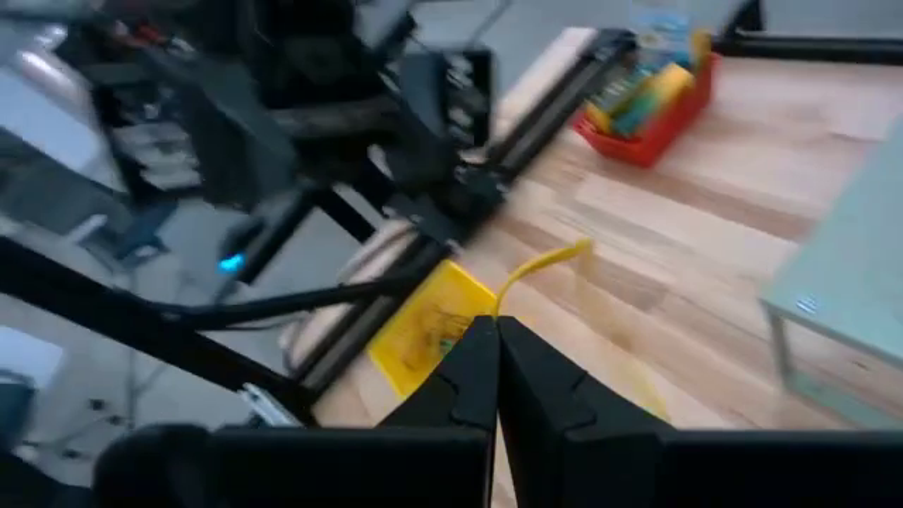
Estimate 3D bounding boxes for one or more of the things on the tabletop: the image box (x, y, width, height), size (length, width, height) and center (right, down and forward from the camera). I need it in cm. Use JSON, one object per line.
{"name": "red plastic basket", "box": [574, 54, 147, 114], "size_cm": [17.3, 7.6, 4.3], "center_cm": [25.6, -15.4, 55.6]}

